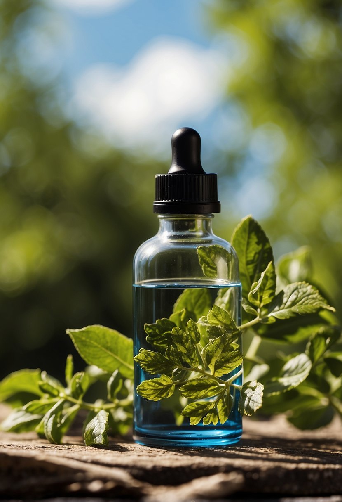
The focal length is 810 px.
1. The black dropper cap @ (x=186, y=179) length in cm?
3.4 cm
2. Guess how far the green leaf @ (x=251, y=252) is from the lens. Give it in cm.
33.5 cm
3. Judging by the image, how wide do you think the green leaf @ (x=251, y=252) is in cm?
1.5 cm
